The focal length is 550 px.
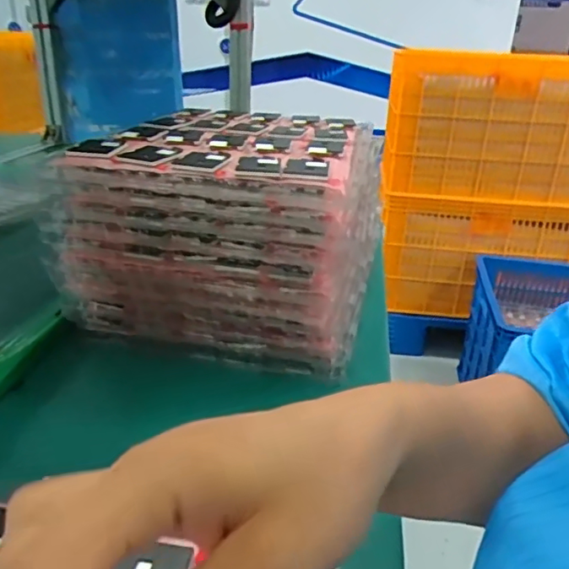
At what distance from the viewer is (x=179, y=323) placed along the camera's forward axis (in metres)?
0.463

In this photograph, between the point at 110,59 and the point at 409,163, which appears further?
the point at 409,163

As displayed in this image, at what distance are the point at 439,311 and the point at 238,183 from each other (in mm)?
1383

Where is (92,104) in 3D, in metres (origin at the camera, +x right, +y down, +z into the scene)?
(-0.395, -0.371, 1.121)

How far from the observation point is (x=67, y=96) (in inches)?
43.91

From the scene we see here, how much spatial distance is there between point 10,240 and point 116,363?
268 mm

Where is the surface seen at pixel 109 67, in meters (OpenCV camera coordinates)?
(-0.352, -0.437, 1.095)

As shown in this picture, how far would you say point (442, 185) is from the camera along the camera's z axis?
153.8 centimetres

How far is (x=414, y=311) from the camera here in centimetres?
168.3

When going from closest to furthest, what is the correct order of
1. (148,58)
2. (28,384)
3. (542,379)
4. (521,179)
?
1. (542,379)
2. (28,384)
3. (148,58)
4. (521,179)

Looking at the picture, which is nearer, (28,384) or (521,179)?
(28,384)

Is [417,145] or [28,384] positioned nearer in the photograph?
[28,384]

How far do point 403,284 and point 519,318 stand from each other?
341mm

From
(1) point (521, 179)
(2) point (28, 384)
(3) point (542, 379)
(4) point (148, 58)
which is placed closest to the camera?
(3) point (542, 379)

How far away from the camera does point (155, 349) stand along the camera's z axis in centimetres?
46.0

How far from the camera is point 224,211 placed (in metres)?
0.420

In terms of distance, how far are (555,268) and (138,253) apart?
145.6cm

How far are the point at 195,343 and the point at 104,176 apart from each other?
154 mm

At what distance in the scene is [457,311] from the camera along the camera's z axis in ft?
5.521

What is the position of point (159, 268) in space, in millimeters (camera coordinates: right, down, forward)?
(-101, -13, 441)

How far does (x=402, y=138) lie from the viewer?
1.474 meters

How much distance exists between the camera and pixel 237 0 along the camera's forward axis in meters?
0.987

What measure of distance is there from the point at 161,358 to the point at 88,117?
0.836 meters
